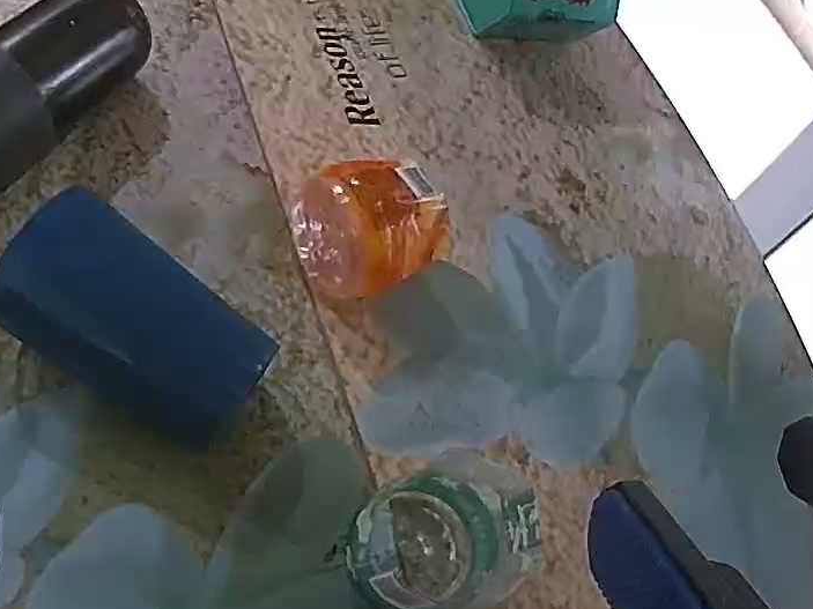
- After spinning the image half a turn, is the dark blue cup @ 127,318 on the right-hand side?
- yes
- If you pull the dark blue cup @ 127,318 toward the centre of the photo, on which side of it are you, left or right?
- right
